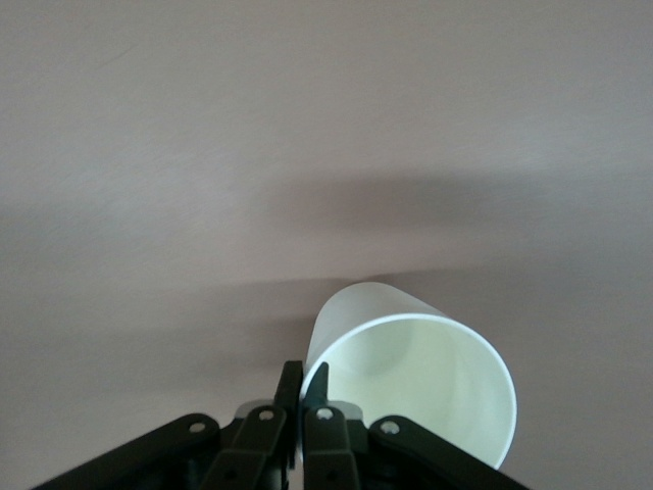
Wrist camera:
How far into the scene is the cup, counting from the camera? Depth: 20.7 cm.
